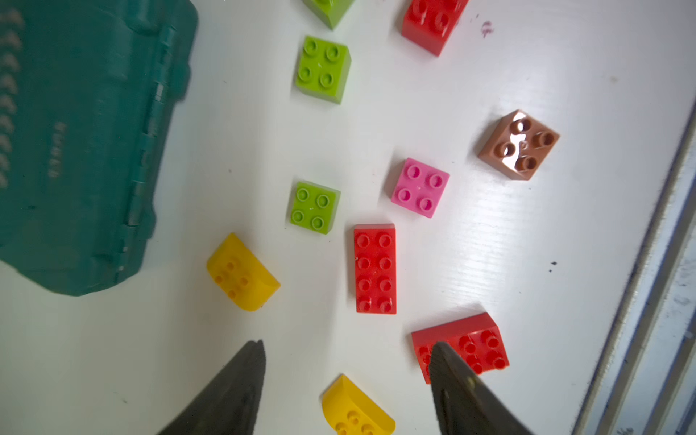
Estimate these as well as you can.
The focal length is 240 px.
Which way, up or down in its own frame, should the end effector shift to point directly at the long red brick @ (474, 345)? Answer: down
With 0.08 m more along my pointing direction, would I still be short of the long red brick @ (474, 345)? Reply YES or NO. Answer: NO
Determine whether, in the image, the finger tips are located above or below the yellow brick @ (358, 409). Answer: above
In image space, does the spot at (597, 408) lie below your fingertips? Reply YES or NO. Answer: YES
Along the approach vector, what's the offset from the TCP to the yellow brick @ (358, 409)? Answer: about 0.052 m
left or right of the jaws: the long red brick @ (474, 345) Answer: right
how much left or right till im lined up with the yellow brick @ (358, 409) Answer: right 0.009 m
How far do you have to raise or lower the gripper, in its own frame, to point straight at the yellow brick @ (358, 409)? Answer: down 0.139 m
